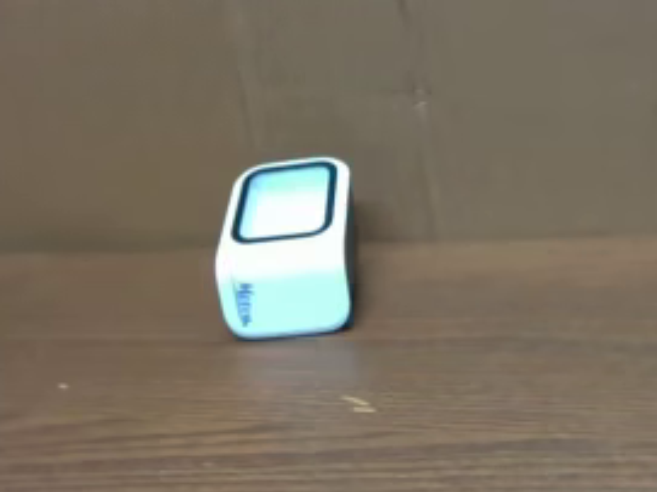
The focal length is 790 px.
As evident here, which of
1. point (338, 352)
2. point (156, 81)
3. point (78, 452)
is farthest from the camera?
point (156, 81)

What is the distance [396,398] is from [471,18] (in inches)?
11.65

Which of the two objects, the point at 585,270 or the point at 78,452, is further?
the point at 585,270

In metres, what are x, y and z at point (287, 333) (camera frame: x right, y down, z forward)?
(-0.027, 0.061, 0.550)

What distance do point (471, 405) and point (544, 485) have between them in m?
0.077

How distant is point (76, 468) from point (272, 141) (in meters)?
0.333

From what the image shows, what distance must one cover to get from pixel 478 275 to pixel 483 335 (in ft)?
0.301

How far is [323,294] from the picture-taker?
1.756 ft

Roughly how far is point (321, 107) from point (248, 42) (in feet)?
0.261

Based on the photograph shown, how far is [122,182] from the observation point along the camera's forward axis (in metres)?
0.761

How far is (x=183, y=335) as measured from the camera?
580 mm

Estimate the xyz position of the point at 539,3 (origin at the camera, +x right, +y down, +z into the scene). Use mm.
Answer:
(153, -175, 562)

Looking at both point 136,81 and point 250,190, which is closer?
point 250,190

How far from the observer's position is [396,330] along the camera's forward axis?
1.739 ft

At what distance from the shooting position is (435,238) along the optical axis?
66.5cm

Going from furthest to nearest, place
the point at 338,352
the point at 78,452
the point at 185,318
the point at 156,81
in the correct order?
the point at 156,81 > the point at 185,318 > the point at 338,352 > the point at 78,452

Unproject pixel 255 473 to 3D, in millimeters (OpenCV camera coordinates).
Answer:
(-38, 121, 416)

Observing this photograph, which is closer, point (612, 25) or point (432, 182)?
point (612, 25)

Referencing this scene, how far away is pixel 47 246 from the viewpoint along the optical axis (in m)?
0.823

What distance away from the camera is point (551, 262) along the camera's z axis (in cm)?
58.1

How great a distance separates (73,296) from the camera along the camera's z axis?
0.687 m

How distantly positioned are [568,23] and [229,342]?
33.4 cm

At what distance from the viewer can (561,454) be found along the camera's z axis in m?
0.383
